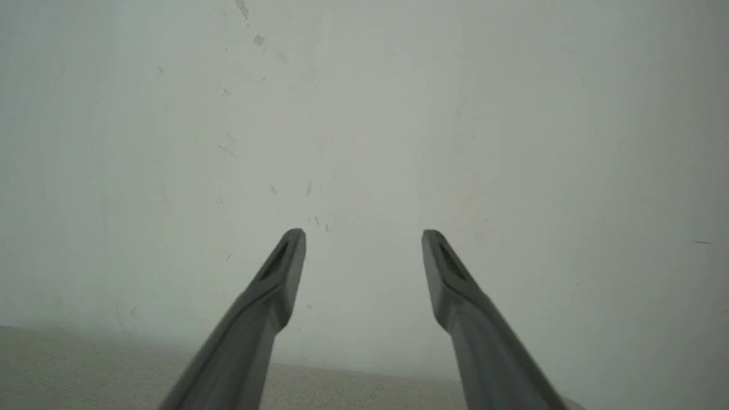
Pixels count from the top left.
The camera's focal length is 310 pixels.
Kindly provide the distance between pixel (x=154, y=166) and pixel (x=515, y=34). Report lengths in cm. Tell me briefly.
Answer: Looks like 63.9 cm.
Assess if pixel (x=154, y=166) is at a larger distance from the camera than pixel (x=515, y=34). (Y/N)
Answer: Y.
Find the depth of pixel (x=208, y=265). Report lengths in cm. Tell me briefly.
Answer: Somewhere near 57.4 cm.
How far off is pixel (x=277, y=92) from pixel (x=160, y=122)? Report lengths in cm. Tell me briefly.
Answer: roughly 21.8 cm
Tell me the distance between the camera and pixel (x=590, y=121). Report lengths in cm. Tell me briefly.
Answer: 47.5 cm, roughly.
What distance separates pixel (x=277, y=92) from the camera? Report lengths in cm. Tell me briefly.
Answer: 49.7 cm, roughly.
